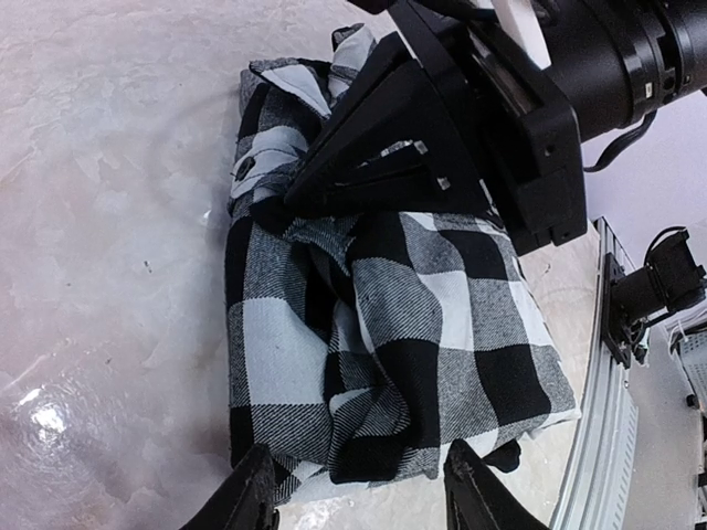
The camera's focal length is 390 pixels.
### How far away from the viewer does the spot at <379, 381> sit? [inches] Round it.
5 inches.

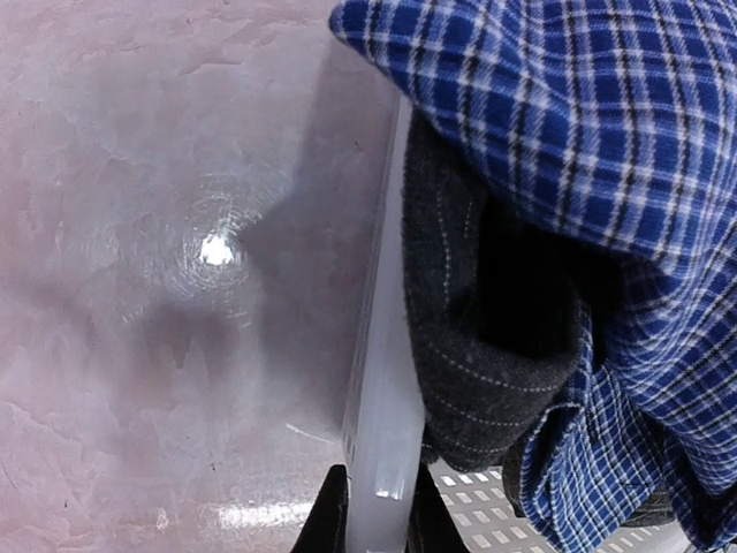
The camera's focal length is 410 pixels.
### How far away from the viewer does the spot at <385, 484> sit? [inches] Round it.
3 inches.

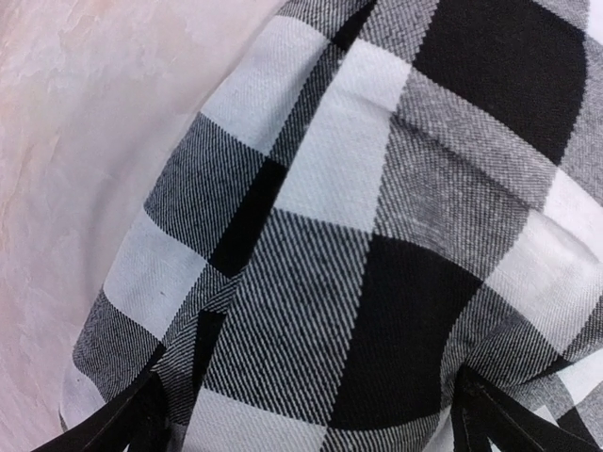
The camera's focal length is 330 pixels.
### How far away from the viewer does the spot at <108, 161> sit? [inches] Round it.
4 inches.

